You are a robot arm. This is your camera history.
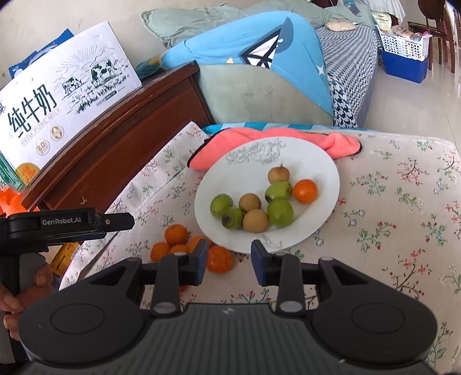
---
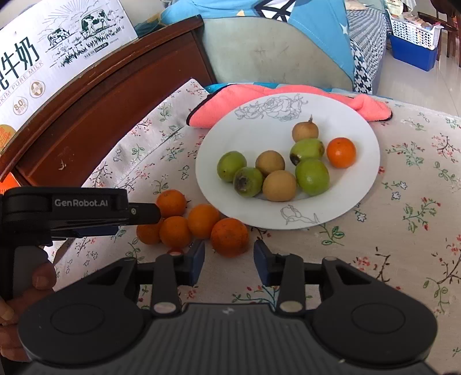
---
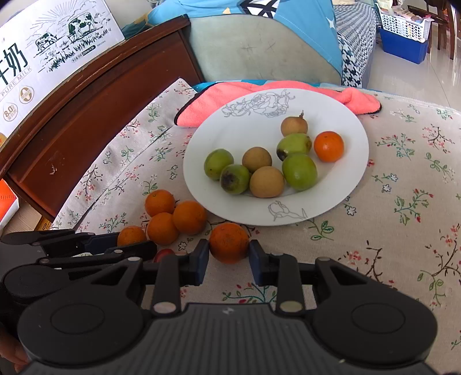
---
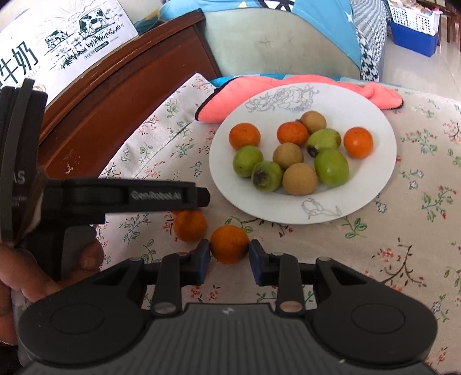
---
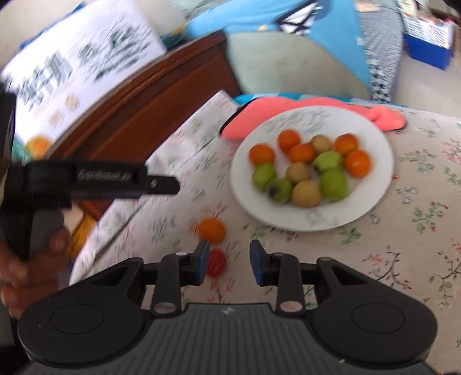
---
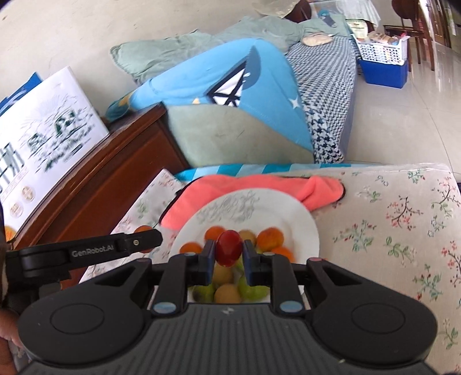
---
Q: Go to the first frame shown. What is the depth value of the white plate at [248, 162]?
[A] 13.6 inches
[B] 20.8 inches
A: [A]
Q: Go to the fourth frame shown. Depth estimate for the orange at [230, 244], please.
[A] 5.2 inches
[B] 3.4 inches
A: [A]
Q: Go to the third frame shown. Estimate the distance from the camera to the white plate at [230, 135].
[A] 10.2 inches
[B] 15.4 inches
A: [A]
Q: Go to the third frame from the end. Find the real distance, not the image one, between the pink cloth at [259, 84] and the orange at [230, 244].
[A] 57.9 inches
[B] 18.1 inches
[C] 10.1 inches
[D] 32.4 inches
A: [C]
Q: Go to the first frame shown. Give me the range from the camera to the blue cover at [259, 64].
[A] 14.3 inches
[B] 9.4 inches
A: [A]
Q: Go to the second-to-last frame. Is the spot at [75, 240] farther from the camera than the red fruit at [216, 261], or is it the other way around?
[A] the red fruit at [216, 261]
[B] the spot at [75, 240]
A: [B]
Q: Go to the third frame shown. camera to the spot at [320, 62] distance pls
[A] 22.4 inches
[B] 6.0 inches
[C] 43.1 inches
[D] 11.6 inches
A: [D]
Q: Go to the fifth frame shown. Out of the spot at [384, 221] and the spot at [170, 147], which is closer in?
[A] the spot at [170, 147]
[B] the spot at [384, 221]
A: [B]
